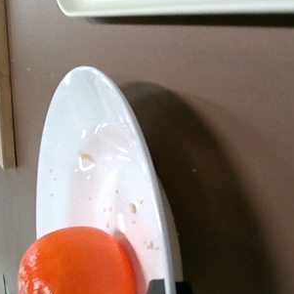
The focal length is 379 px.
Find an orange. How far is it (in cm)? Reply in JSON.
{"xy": [76, 282], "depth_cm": 18.4}
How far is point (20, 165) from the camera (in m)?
0.477
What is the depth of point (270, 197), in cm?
14.3
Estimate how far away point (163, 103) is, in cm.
19.3
